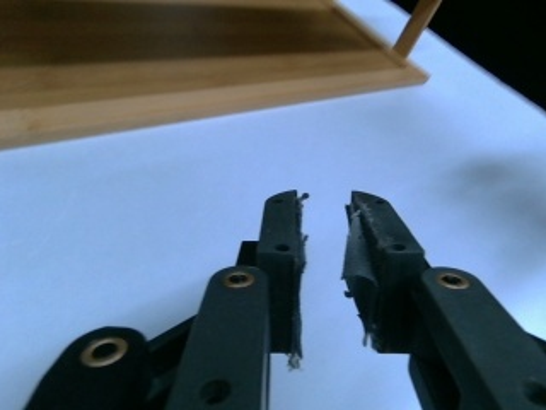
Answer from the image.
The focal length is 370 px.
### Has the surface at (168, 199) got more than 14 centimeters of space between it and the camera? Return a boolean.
true

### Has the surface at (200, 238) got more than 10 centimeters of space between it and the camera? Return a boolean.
true

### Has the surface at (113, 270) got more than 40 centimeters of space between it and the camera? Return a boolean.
false

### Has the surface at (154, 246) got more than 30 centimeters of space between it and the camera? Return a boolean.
false

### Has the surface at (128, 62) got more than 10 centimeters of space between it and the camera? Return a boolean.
true

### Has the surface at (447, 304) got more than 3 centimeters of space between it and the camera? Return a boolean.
true

